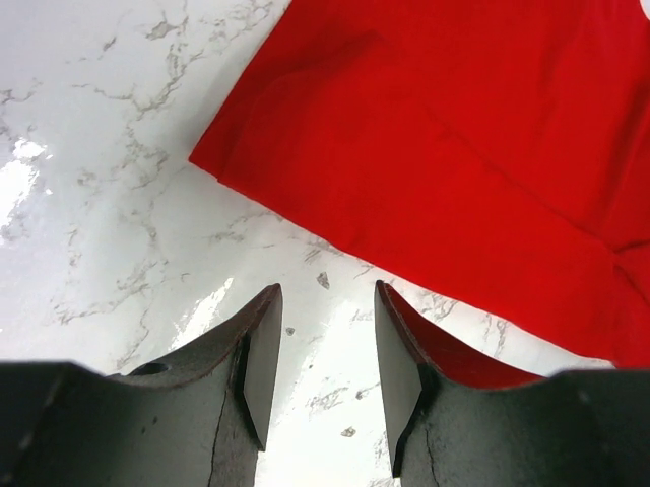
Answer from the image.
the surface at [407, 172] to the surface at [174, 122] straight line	13.3 cm
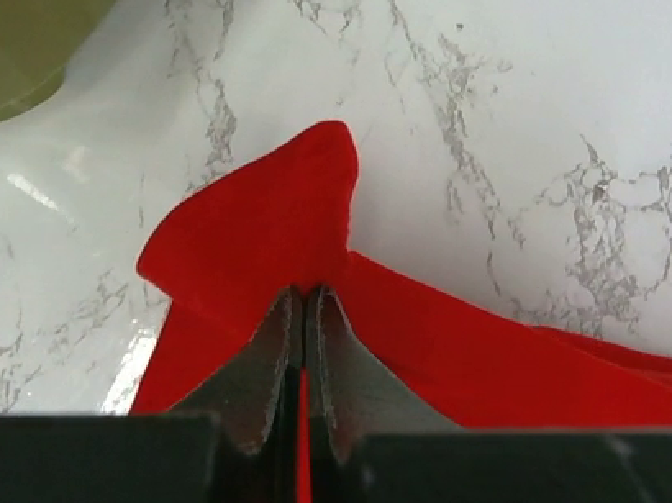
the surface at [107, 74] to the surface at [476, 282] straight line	16.7 cm
